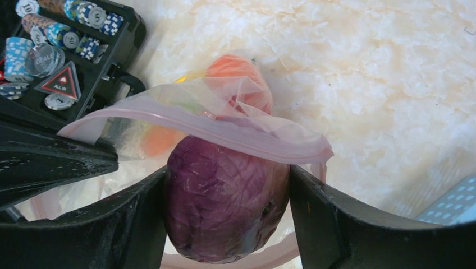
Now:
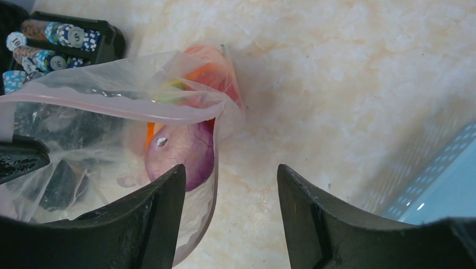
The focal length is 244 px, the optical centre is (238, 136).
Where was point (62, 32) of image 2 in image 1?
[83, 9]
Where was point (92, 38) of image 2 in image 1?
[114, 22]
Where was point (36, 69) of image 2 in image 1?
[46, 41]
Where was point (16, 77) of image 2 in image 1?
[21, 44]
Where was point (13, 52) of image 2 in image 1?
[22, 18]
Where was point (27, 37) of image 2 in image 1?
[41, 6]
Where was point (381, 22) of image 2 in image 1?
[403, 66]
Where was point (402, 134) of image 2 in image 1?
[408, 175]
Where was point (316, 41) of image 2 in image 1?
[340, 72]
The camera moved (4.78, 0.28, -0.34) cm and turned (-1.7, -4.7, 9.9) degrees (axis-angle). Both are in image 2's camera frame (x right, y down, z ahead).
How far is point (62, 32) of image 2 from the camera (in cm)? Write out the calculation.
Same point in image 1: (83, 9)
Lens distortion: small
Corrected for the turn = (83, 9) rotated by (1.7, 4.7, -9.9) degrees = (89, 32)
Shift in x = 89 - 62 = 27 px
Pixels from centre = 89 - 238 = -149 px
Depth = (focal length * move right - pixels from centre * move ahead) / shift = (244 * 4.78 - (-149) * (-0.34)) / 27 = (1166.32 - 50.66) / 27 = 1115.66 / 27 = 41.3 cm
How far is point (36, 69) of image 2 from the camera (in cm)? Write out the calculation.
Same point in image 1: (46, 41)
Lens distortion: small
Corrected for the turn = (46, 41) rotated by (1.7, 4.7, -9.9) degrees = (62, 70)
Shift in x = 62 - 36 = 26 px
Pixels from centre = 62 - 238 = -176 px
Depth = (focal length * move right - pixels from centre * move ahead) / shift = (244 * 4.78 - (-176) * (-0.34)) / 26 = (1166.32 - 59.84) / 26 = 1106.48 / 26 = 42.6 cm
